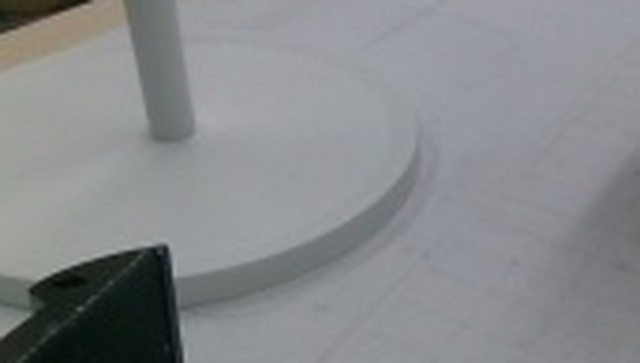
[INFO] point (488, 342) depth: 0.259 m
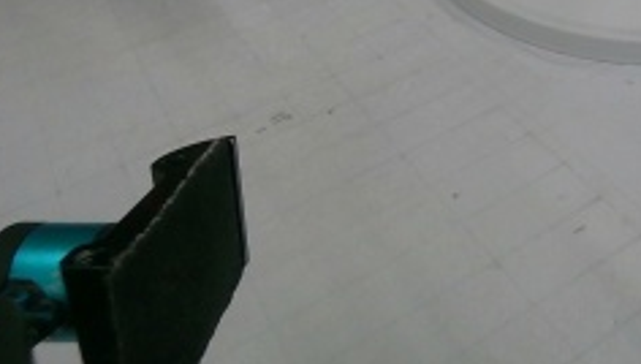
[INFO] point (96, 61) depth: 0.298 m
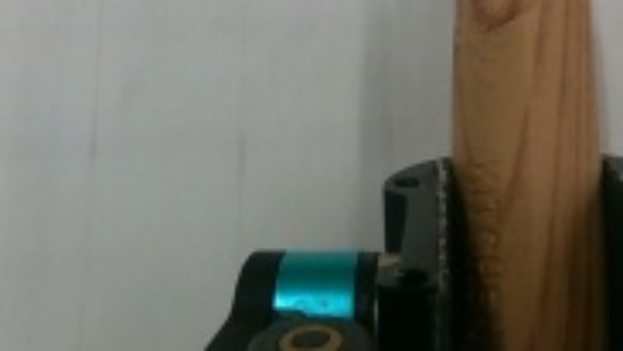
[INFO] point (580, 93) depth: 0.084 m
